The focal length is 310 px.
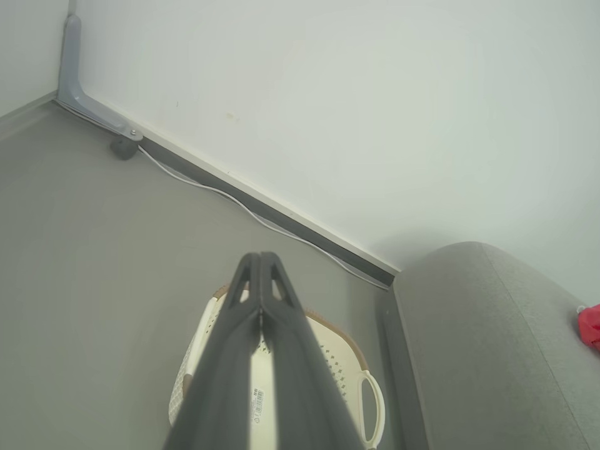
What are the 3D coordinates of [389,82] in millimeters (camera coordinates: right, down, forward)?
(185, -293, 654)

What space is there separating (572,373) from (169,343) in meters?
0.64

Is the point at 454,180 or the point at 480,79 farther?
the point at 454,180

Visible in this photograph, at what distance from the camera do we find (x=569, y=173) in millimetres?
742

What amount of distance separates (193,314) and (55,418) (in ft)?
0.85

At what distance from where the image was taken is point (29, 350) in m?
0.37

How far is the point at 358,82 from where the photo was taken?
0.66m

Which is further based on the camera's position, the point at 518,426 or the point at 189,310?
the point at 189,310

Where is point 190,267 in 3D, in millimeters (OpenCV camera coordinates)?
(-232, 90, 626)

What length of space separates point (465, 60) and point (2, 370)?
92.4 centimetres

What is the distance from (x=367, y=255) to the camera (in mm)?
960

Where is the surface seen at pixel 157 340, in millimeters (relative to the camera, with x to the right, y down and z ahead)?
(-243, 199, 487)

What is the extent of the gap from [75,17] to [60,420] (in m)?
0.73

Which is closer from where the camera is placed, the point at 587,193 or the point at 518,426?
the point at 518,426

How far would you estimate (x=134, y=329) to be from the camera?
476mm

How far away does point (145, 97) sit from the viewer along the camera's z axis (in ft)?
2.30

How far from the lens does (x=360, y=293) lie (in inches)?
35.97

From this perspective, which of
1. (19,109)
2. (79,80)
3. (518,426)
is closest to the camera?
(518,426)

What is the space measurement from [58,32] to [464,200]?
0.99 m

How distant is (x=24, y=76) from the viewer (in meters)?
0.53

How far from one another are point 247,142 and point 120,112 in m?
0.33

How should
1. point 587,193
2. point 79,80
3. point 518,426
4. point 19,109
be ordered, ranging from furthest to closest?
point 587,193 > point 79,80 > point 19,109 > point 518,426

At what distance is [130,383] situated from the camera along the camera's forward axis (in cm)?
42.0
